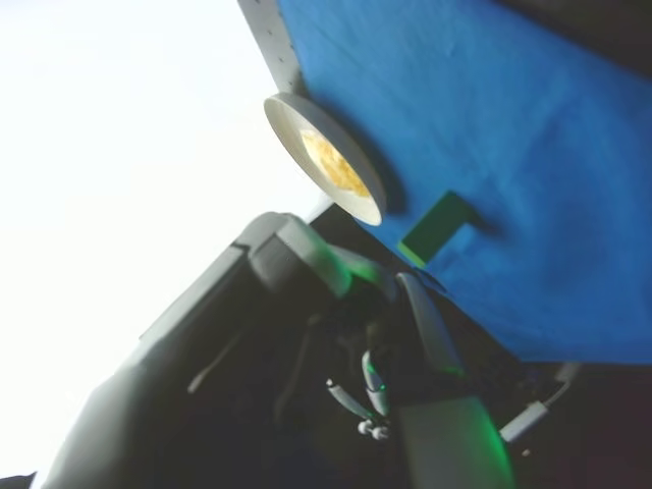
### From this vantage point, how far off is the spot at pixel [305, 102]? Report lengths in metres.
0.295m

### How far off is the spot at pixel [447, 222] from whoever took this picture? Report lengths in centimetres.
24.6cm

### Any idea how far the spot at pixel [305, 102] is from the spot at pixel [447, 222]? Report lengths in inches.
6.2in

